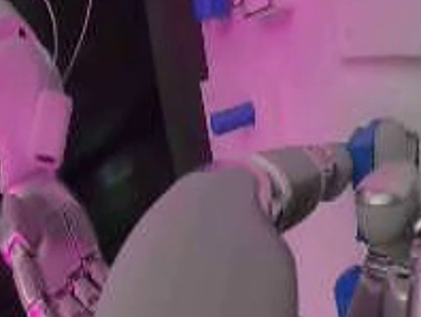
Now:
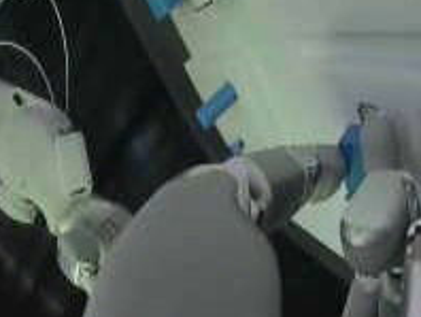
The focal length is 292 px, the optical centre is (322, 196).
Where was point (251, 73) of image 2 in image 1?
[278, 92]
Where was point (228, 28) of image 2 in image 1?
[267, 48]
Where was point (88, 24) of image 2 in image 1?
[106, 20]
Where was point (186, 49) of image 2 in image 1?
[204, 71]
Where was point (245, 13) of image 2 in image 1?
[294, 33]
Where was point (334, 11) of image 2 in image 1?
[400, 34]
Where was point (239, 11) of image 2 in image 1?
[287, 31]
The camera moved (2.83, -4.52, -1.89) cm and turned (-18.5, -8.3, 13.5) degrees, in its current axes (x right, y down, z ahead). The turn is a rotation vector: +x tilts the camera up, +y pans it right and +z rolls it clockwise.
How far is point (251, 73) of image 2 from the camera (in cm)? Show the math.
Match in image 1: (278, 92)
Lens distortion: too large to triangulate
Depth by eye ≈ 21.0 cm
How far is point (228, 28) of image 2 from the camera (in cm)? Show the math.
Match in image 1: (267, 48)
Lens distortion: too large to triangulate
Depth by eye ≈ 19.9 cm
